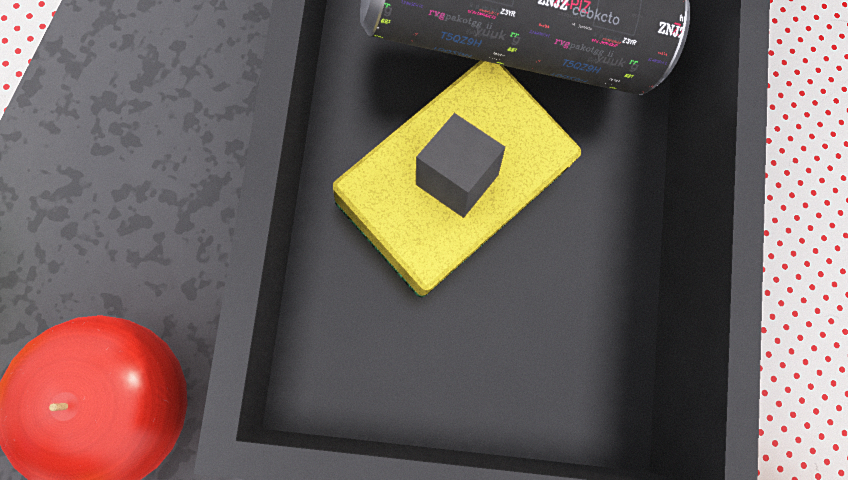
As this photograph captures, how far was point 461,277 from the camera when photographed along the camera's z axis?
0.352m

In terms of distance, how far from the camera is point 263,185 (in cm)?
27.9

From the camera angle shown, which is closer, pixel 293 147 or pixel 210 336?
pixel 293 147

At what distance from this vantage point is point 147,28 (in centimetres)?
36.5

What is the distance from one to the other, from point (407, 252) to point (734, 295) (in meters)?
0.130

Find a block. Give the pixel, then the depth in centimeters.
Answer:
(459,164), 29.9 centimeters

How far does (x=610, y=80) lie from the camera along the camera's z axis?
329mm

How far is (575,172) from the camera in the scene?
0.366 metres

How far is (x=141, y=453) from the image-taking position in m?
0.282

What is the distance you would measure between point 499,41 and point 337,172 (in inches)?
3.92

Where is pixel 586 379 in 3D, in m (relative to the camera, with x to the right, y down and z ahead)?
(0.075, 0.064, 0.348)

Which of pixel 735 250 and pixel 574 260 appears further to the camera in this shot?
pixel 574 260

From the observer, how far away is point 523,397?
0.344m

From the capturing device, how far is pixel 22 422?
0.884 ft

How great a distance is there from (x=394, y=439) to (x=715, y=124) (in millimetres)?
195

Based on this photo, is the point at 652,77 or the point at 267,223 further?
the point at 652,77

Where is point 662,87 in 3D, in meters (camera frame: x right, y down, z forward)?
(0.120, -0.077, 0.379)

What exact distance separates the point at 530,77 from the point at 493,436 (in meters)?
0.174
